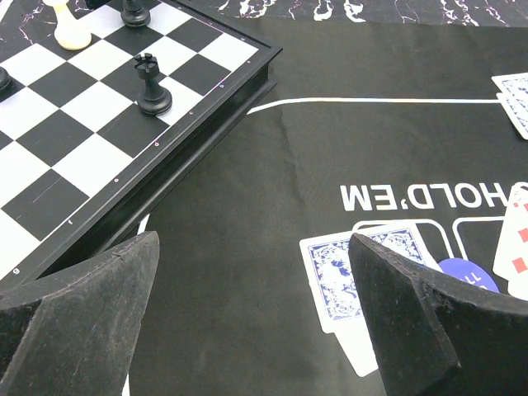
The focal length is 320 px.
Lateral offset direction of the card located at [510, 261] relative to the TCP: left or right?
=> Going by the photo, right.
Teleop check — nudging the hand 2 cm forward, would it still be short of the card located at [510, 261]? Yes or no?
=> yes
